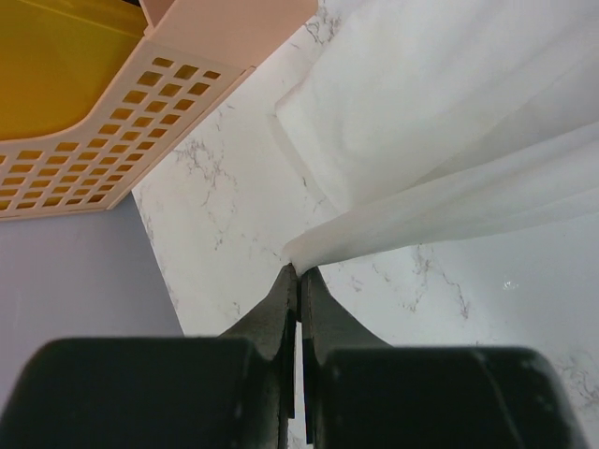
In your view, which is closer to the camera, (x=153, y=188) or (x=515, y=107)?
(x=515, y=107)

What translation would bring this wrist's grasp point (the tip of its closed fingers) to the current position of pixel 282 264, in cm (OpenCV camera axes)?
(-1.6, 1.1, 14.0)

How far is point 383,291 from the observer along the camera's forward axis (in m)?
0.244

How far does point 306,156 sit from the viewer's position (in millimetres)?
235

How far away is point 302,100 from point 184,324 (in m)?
0.261

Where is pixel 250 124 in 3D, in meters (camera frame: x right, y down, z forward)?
(-0.043, -0.079, 0.287)

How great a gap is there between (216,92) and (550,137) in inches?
8.96

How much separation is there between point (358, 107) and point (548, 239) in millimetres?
125

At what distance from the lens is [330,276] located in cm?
26.5

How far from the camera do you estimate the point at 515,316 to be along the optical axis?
0.663ft

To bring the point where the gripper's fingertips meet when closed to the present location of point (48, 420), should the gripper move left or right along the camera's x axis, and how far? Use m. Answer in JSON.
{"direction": "left", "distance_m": 0.019}

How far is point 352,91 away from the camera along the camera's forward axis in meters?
0.214

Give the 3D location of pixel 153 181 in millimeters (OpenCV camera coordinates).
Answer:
(-152, -45, 367)

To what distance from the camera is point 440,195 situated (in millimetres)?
173

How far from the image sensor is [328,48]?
0.705 feet

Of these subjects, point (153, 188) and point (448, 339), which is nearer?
point (448, 339)

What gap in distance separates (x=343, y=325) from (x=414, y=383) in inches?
2.11

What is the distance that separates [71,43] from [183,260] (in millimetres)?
208

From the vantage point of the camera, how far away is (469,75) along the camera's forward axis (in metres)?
0.190

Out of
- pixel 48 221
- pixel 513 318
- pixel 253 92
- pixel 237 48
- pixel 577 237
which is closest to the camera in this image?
pixel 577 237

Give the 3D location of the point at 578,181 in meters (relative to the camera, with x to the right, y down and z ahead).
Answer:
(0.123, -0.020, 0.162)

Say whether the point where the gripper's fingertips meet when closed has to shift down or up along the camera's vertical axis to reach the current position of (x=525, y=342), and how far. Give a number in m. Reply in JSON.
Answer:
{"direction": "down", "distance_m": 0.046}

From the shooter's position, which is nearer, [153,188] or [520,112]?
[520,112]

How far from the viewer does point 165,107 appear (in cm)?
27.9

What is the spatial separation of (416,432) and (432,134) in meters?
0.195

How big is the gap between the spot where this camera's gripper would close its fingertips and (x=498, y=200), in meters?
0.099

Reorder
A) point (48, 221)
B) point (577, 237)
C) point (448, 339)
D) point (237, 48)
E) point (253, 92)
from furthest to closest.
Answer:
point (48, 221)
point (253, 92)
point (237, 48)
point (448, 339)
point (577, 237)
